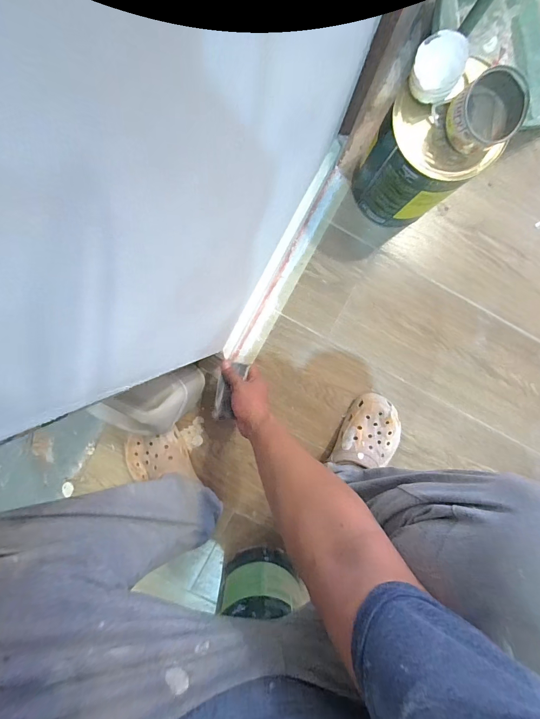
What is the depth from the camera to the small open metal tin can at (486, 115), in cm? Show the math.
Opposite edges: (487, 68), (486, 151)
True size across the view ≈ 10.6 cm
Size in the image = √((487 - 486)² + (151 - 68)²) = 83 px
Focal length ≈ 330 px
Distance from the camera = focal length × true size / size in the image = 330 × 10.6 / 83 = 42.1 cm
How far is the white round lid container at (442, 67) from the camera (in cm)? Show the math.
Opposite edges: (450, 30), (426, 104)
True size across the view ≈ 9.9 cm
Size in the image = √((450 - 426)² + (104 - 30)²) = 78 px
Distance from the camera = focal length × true size / size in the image = 330 × 9.9 / 78 = 41.9 cm
